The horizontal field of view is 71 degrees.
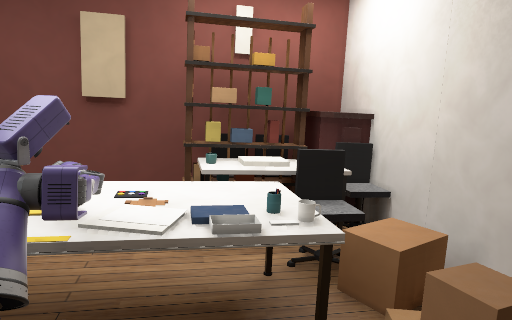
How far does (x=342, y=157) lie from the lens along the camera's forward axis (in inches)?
121.89

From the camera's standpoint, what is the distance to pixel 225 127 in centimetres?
446.7

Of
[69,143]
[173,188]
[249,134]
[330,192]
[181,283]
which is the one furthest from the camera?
[69,143]

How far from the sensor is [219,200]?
6.926ft

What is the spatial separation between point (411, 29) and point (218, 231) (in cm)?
284.5

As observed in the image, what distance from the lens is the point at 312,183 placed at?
121.03 inches

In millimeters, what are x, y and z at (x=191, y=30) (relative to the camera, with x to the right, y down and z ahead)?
(-621, -1246, 3451)

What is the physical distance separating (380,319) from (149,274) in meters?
1.639

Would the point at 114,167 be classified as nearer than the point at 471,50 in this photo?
No

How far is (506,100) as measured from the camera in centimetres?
236.1

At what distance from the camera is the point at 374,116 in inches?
155.02

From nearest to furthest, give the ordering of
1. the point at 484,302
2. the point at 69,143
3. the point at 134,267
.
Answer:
the point at 484,302, the point at 134,267, the point at 69,143

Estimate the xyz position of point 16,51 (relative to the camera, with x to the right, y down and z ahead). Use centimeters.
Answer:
(-258.1, -116.9, 386.4)

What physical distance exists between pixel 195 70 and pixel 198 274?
251.0 cm

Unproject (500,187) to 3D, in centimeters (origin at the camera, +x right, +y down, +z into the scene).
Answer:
(163.2, 18.4, 239.4)

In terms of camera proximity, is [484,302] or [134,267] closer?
[484,302]

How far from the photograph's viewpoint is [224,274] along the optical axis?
107.68 inches

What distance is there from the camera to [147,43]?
4.128 m

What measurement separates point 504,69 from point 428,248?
1290 mm

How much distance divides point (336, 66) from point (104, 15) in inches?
110.91

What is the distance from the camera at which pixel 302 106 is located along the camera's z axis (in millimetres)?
3803

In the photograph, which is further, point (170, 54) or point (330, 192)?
point (170, 54)

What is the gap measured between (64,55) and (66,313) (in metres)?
2.932
